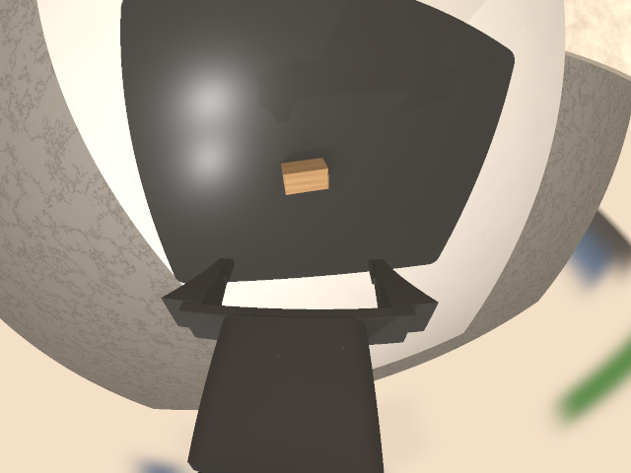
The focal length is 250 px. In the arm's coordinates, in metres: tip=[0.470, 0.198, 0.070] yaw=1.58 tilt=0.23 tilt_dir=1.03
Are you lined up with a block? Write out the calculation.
Block: at (305, 175)
Where the gripper would land: (284, 181)
Gap right in the picture ~ 0.018 m
Gap up in the picture ~ 0.004 m
Picture right, in the arm's axes = (cos(yaw), sin(yaw)) = (cos(1.58), sin(1.58)) = (-0.009, 1.000)
Picture up, in the arm's axes = (-sin(yaw), cos(yaw)) = (-1.000, -0.009)
Move = gap right * picture right + gap up * picture up = 0.018 * (-0.009, 1.000) + 0.004 * (-1.000, -0.009) = (-0.004, 0.018) m
Target = tip + move = (0.470, 0.198) + (-0.004, 0.018) = (0.466, 0.216) m
Length of the move = sqrt((-0.004)**2 + 0.018**2) = 0.018 m
Lined up (within 0.02 m)? 0.018 < 0.02, so yes
